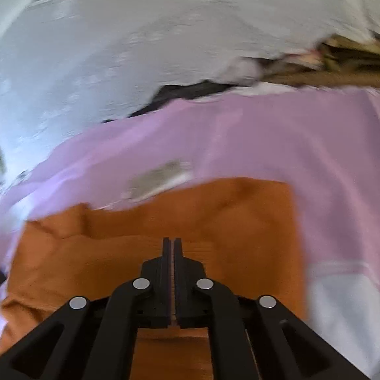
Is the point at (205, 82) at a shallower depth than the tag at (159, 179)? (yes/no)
no

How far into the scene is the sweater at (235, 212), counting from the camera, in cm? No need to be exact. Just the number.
16

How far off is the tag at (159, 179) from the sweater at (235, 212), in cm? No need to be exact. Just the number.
13

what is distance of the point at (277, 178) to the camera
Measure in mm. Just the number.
188

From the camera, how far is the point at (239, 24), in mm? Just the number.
313

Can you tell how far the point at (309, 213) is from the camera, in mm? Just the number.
148

